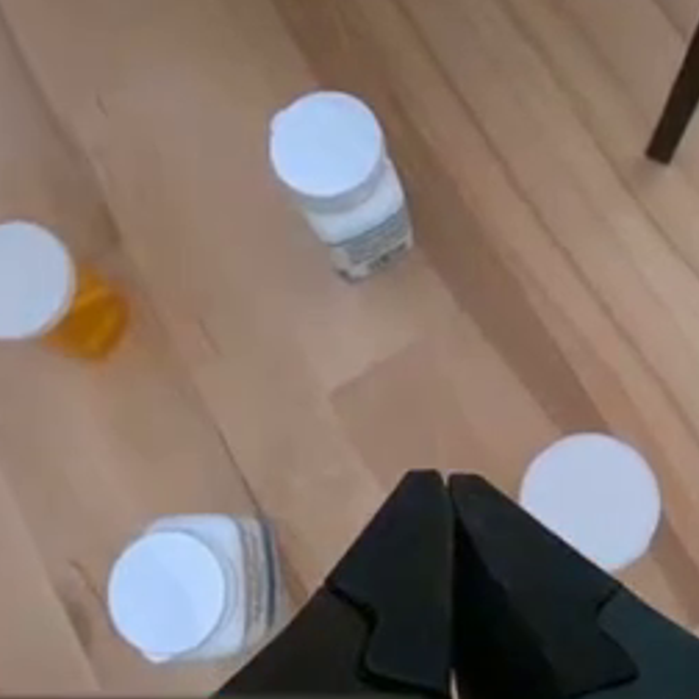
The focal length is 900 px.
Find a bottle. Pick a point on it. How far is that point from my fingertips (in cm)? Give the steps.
Where the fingertips would meet: pixel (454, 504), depth ≈ 10.9 cm
Bottle: pixel (328, 142), depth ≈ 30.9 cm
Forward = object depth - fingertip depth = 30.9 - 10.9 = 20.0 cm
Right of the fingertips ≈ -2.4 cm
Down from the fingertips ≈ -9.0 cm
Distance = √(forward² + right² + down²) = √(20.0² + (-2.4)² + (-9.0)²) = 22.1 cm
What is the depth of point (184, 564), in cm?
28.6
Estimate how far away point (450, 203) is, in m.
0.387
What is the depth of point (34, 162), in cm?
41.4
